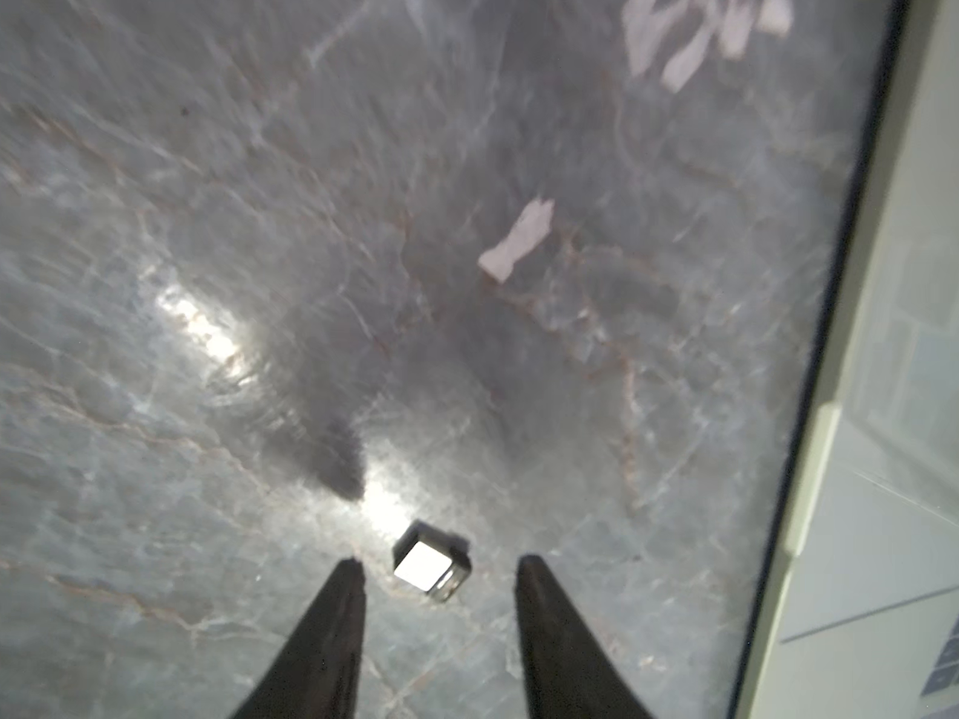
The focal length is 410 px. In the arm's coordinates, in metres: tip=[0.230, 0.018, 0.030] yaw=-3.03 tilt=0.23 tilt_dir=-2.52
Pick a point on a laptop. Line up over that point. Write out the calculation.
Laptop: pixel (881, 624)
Where the gripper would land: (417, 514)
Error right in the image ≈ 0.186 m
Error up in the image ≈ -0.073 m
Image right, in the arm's axes = (cos(yaw), sin(yaw)) = (cos(-3.03), sin(-3.03)) = (-0.994, -0.111)
Image up, in the arm's axes = (-sin(yaw), cos(yaw)) = (0.111, -0.994)
Move = error right × image right + error up × image up = 0.186 × (-0.994, -0.111) + (-0.073) × (0.111, -0.994) = (-0.193, 0.052) m
Goal = tip + move = (0.230, 0.018) + (-0.193, 0.052) = (0.037, 0.070) m
Distance to move = √((-0.193)² + 0.052²) = 0.200 m
Already lined up (within 0.02 m)? 0.200 ≥ 0.02, so no
